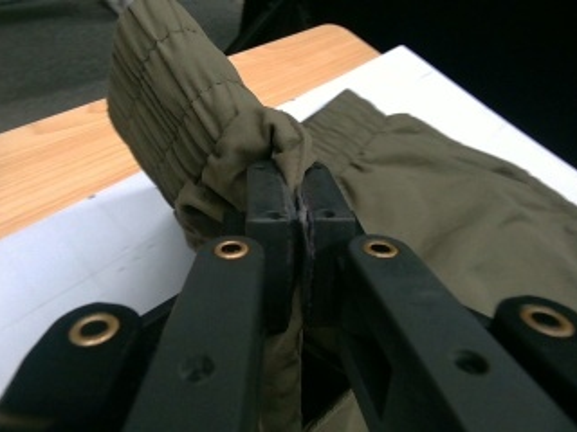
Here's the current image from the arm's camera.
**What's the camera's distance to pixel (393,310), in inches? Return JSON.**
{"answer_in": 2.5}

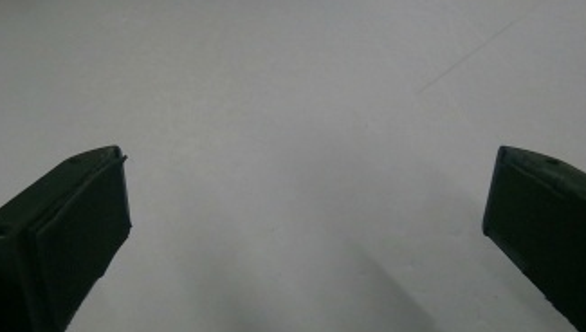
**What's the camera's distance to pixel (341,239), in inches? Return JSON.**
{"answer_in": 5.4}

